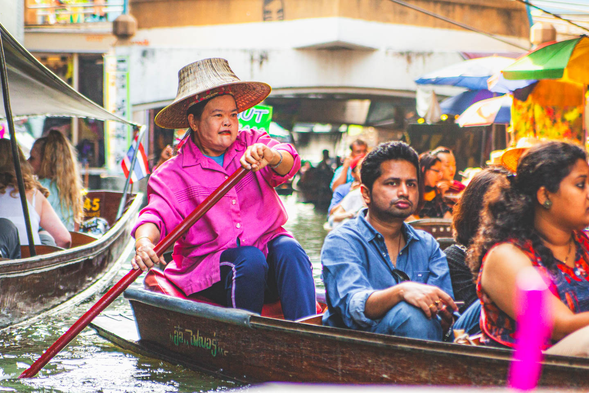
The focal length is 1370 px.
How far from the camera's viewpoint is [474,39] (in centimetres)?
2959

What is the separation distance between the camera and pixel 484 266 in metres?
4.92

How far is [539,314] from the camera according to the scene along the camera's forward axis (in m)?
4.58

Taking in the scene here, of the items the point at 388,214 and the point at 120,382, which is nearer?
the point at 388,214

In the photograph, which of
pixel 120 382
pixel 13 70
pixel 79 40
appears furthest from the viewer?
pixel 79 40

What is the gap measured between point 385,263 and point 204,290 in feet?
5.60

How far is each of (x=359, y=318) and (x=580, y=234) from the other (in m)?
0.99

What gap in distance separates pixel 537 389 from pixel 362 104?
121ft

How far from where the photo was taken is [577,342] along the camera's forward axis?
15.3 ft

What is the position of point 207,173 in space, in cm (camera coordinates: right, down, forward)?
(-47, -12, 746)

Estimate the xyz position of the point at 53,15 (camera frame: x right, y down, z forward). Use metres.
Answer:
(-6.02, -4.52, 34.31)

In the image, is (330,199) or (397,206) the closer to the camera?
(397,206)

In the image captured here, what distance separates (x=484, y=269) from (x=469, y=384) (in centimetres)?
49

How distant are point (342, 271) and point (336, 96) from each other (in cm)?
2751

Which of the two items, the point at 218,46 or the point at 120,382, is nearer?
the point at 120,382

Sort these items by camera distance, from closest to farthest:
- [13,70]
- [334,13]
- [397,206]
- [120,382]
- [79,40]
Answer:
[397,206] < [120,382] < [13,70] < [334,13] < [79,40]

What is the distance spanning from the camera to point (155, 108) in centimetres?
2858

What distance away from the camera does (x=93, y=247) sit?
12117 millimetres

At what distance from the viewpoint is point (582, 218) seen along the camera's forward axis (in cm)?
483

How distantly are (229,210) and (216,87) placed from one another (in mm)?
657

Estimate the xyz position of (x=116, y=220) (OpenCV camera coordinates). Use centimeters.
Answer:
(-223, 30, 1720)

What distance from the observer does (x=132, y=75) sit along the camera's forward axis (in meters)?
26.6

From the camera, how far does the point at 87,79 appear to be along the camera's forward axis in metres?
32.4
